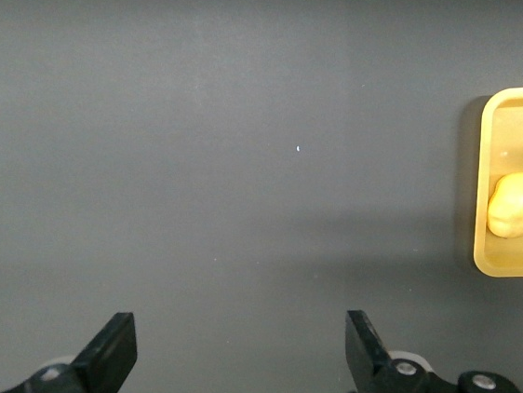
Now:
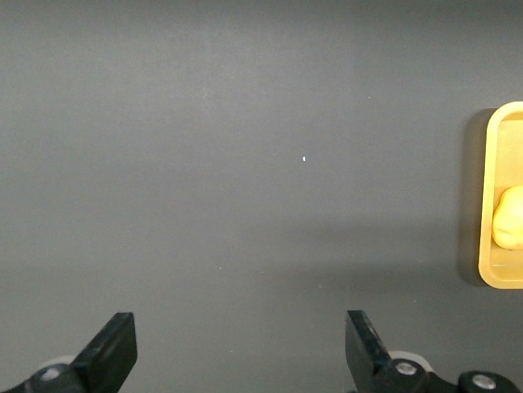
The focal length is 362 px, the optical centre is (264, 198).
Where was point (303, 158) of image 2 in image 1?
[297, 148]
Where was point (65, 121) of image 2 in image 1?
[57, 113]
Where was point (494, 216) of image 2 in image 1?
[489, 204]
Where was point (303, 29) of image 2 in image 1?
[296, 17]
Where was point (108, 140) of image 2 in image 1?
[100, 132]
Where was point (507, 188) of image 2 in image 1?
[502, 176]
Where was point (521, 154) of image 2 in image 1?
[516, 141]
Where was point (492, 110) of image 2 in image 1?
[487, 97]
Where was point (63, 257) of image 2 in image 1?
[58, 250]
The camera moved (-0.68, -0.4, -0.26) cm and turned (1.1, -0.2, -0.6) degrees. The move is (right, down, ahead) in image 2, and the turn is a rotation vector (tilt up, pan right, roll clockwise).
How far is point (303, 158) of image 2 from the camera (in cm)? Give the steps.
Match in image 1: (297, 148)
Lens distortion: small
With the camera's turn undone = (297, 148) rotated by (-1.1, 0.2, 0.6) degrees = (299, 155)
Shift in x = 299 - 303 = -4 px, too small to triangulate
Estimated depth ≈ 53.0 cm
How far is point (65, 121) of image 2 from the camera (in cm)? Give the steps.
Match in image 1: (57, 113)
Lens distortion: small
With the camera's turn undone = (57, 113) rotated by (-1.1, 0.2, 0.6) degrees = (60, 118)
Shift in x = 60 - 65 = -5 px, too small to triangulate
Estimated depth ≈ 54.5 cm
